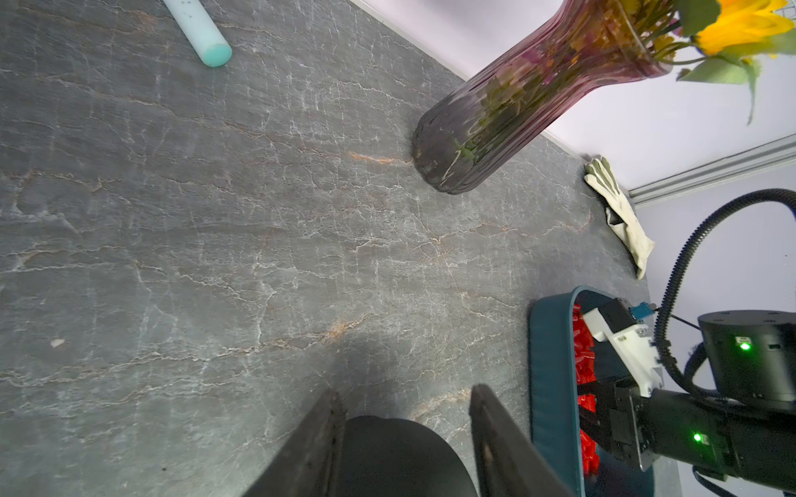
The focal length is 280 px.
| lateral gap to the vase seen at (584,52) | Right: 5.0 inches. |
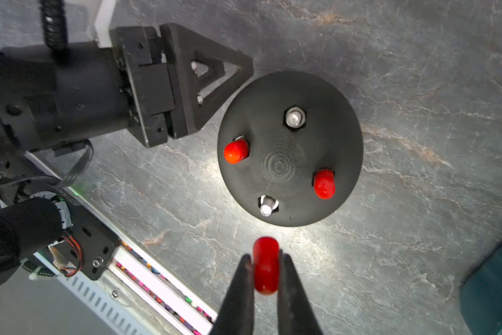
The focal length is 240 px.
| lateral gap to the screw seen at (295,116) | Right: 0.7 inches. |
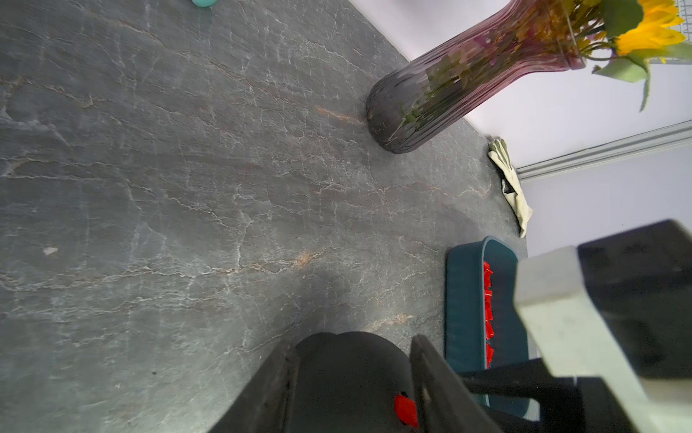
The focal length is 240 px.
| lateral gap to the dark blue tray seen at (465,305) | Right: 6.7 inches. |
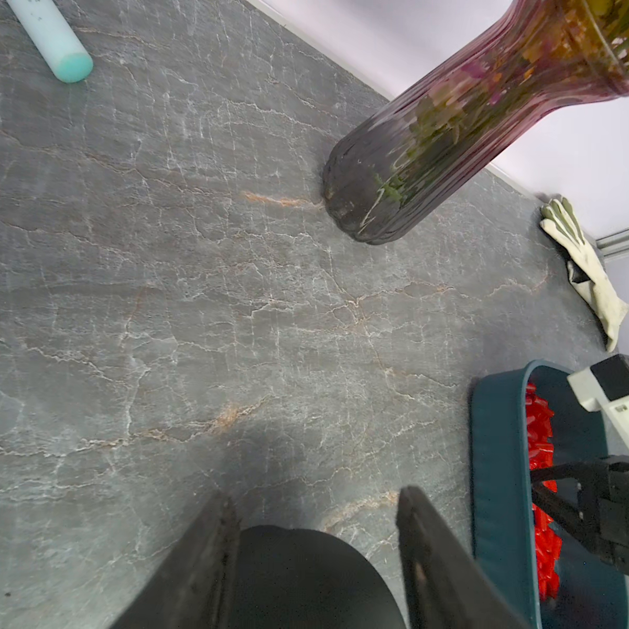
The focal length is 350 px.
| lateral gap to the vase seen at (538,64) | Right: 4.9 inches. |
